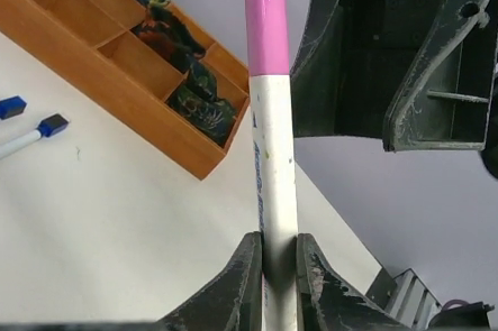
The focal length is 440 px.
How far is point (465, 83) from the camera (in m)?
0.21
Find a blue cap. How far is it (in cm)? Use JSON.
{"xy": [8, 108], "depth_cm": 36.6}
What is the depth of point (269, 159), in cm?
13.4
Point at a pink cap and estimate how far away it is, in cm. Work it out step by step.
Pixel: (265, 18)
Endpoints: (246, 22), (286, 20)
Apparent size = sqrt((286 - 246)^2 + (22 - 20)^2) = 40 px
Physical size: about 1.2 cm
Distance = focal length * physical size / apparent size = 440 * 1.2 / 40 = 13.2 cm
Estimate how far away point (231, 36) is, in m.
0.80
